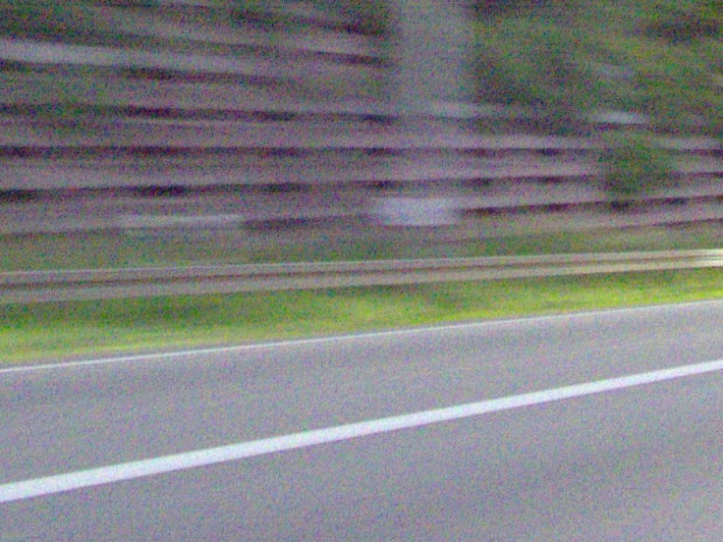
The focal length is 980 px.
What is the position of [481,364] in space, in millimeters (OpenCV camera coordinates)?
(1127, 838, 9210)

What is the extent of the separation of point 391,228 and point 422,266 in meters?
4.26

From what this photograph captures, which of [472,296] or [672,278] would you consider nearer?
[472,296]

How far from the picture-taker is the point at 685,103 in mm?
24876

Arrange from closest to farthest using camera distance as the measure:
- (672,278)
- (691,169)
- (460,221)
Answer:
(672,278) < (460,221) < (691,169)

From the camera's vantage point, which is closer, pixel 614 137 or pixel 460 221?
pixel 460 221

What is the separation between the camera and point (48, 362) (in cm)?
922

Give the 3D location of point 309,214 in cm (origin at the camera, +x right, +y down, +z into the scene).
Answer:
(-89, -94, 1684)

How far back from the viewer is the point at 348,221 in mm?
17318

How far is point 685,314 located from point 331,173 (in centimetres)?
658

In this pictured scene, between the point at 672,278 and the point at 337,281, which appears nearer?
the point at 337,281

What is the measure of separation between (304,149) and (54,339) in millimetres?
8054

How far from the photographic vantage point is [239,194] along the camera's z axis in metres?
16.2

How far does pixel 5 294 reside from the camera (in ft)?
31.9

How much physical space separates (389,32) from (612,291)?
21.5ft

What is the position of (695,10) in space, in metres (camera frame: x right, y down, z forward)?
(9.45, -7.09, 27.09)

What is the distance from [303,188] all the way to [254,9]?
309 cm

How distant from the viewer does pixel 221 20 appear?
1645 cm

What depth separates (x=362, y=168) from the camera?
17748 mm

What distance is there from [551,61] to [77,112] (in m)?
11.6

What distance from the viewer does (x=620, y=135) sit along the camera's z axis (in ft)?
74.8

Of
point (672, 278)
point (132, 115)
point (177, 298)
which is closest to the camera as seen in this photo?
point (177, 298)

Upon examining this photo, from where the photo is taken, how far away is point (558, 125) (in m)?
21.2
